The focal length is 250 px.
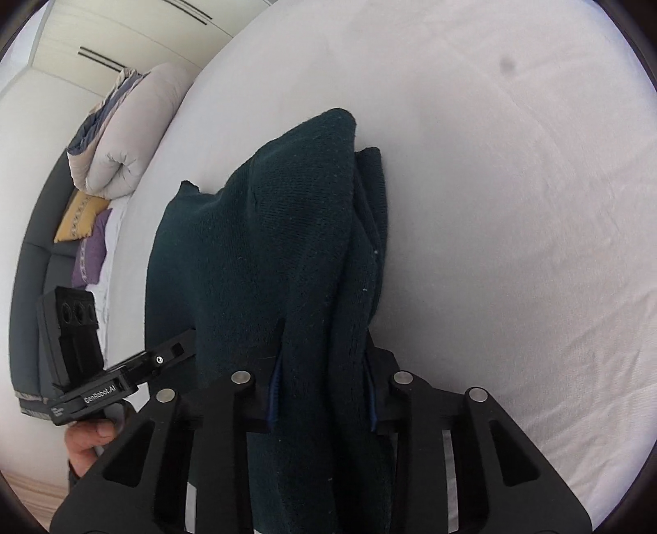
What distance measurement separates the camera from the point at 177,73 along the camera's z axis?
0.75m

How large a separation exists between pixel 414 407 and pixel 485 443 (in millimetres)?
24

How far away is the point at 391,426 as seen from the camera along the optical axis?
62mm

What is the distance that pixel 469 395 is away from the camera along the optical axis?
0.207 ft

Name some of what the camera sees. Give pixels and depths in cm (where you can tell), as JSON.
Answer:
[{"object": "yellow cushion", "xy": [80, 217]}, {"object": "white bed sheet", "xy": [513, 205]}, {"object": "folded duvet", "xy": [122, 136], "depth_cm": 60.1}, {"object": "purple cushion", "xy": [93, 255]}]

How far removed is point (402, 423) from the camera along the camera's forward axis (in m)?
0.06

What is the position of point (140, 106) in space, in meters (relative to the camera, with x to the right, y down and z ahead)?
(-0.697, -0.603, 0.633)

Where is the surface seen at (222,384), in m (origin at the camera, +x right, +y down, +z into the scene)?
(-0.032, 0.038, 0.070)

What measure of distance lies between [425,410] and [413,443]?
13 mm

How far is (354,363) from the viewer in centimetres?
8.3

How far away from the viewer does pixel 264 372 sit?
0.08 metres

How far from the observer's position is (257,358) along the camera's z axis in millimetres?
89

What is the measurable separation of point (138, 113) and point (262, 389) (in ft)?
3.49

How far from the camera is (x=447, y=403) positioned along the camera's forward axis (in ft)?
0.21

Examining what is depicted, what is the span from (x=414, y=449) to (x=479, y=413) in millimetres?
26
